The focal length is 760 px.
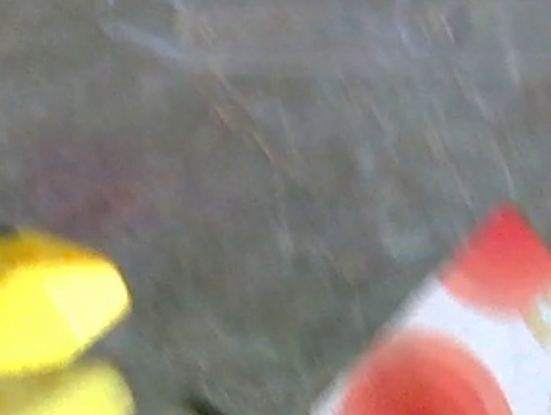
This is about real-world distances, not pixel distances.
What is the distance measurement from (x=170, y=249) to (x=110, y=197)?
0.142 feet

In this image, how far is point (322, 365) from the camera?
0.220 metres

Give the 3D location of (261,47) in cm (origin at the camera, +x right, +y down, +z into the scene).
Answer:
(-0.4, -5.1, 24.1)

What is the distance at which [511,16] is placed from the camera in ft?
0.578

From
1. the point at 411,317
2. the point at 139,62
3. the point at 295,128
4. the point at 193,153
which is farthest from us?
the point at 139,62

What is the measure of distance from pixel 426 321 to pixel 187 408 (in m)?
0.106

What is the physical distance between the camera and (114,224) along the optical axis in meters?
0.299

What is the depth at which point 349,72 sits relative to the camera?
8.45 inches

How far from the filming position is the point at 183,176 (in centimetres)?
26.9

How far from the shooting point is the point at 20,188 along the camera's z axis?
35.5 cm

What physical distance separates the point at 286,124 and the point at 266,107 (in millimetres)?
10

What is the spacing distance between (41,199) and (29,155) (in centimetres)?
2.3

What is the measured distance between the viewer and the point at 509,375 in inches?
6.89

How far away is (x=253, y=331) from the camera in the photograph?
0.793 ft

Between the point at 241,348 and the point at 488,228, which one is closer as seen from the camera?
the point at 488,228

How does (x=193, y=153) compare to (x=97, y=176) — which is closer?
(x=193, y=153)

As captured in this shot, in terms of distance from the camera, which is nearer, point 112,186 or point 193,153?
point 193,153

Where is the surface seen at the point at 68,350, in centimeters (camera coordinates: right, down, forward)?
(-5.8, 4.1, 22.7)

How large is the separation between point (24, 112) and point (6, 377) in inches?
8.23

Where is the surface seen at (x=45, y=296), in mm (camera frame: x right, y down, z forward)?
(-63, 24, 219)

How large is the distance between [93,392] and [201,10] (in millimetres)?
144

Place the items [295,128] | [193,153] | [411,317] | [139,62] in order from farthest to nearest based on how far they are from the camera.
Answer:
[139,62] > [193,153] > [295,128] > [411,317]

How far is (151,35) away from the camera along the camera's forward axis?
28.5cm
